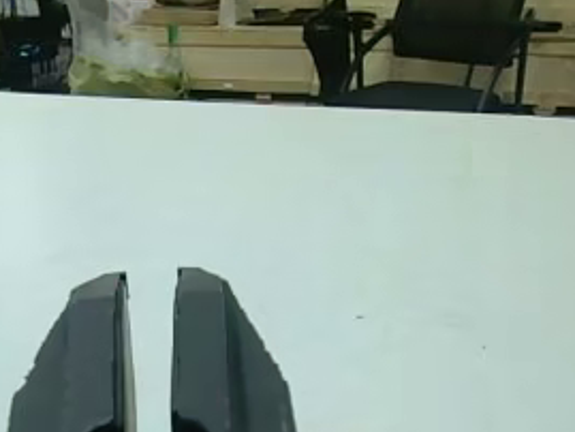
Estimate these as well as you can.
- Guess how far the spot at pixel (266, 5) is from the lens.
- Its depth is about 104.8 inches.
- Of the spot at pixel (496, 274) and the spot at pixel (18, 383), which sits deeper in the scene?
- Looks like the spot at pixel (496, 274).
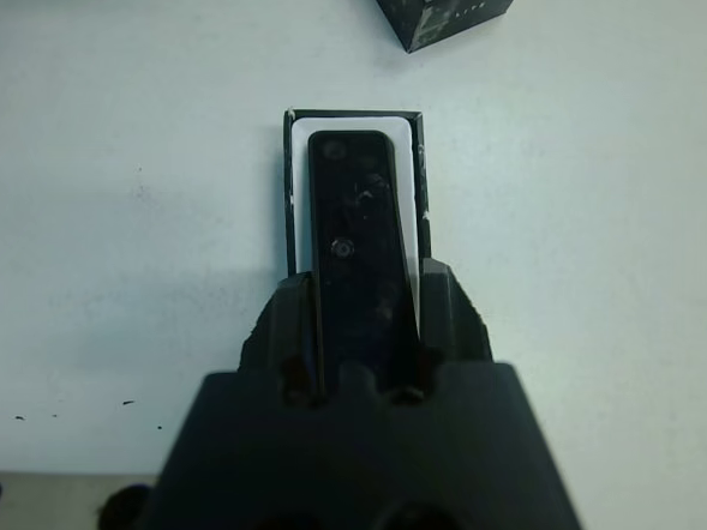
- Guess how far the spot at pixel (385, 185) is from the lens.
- Its depth is about 4.6 inches.
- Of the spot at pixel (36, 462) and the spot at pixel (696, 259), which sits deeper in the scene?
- Looks like the spot at pixel (696, 259).
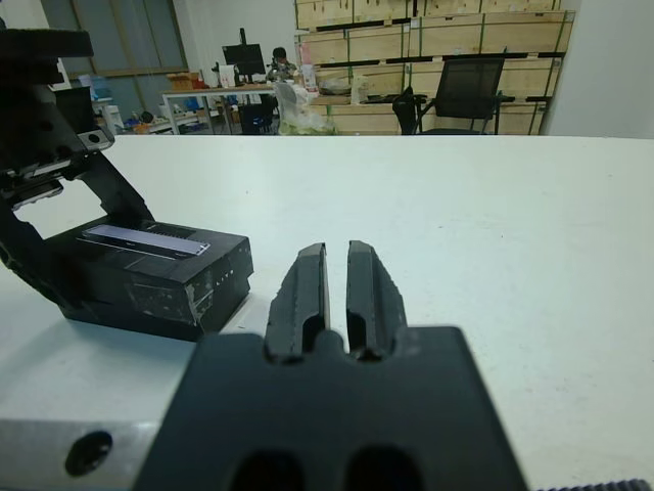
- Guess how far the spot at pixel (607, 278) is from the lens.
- Its depth is about 7.6 inches.
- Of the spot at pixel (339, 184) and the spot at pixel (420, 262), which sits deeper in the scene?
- Looks like the spot at pixel (339, 184).
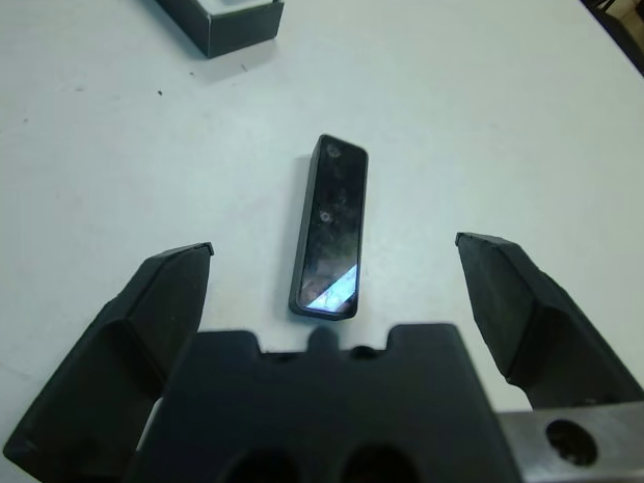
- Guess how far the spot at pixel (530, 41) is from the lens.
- Its depth is about 12.6 inches.
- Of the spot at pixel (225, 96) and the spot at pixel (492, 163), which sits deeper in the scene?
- Looks like the spot at pixel (492, 163).
